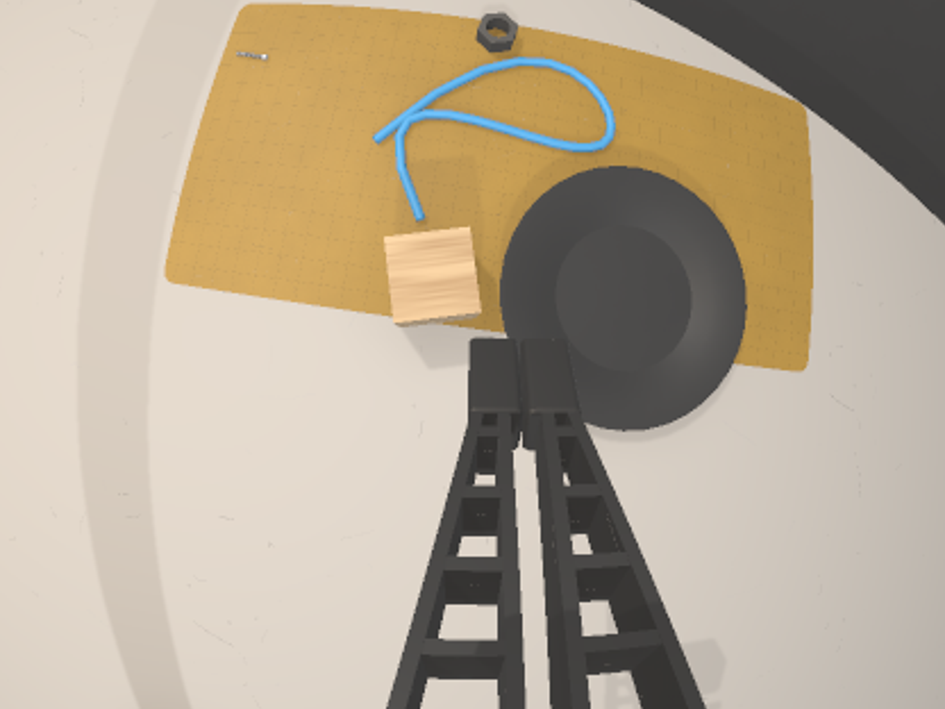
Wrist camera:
<question>Is the plate at (628,294) located at the right of the gripper, in this picture? Return JSON.</question>
<answer>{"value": true}</answer>
<question>Give me the range from the camera to the nut at (496,26). (Unit: millimetres) Return JSON.</question>
<answer>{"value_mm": 339}</answer>
<question>Which way, and how far, should the hand shift sideways to be centered on the cube at (432,278), in millimetres? Return JSON. Use signs: + is left.</question>
<answer>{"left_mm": 31}</answer>
<question>I need the distance between the fingertips and the point at (339,169). (Unit: millimetres) Return JSON.</question>
<answer>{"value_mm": 258}</answer>
<question>Is the fingertip distance to the point at (766,364) shorter than 100 mm? Return JSON.</question>
<answer>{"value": false}</answer>
<question>How much approach distance remains between the fingertips and the plate at (628,294), in millimetres? Return JSON.</question>
<answer>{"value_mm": 184}</answer>
<question>How far are the tips of the gripper jaws from the point at (837,482), in millimetres? Return JSON.</question>
<answer>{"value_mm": 377}</answer>
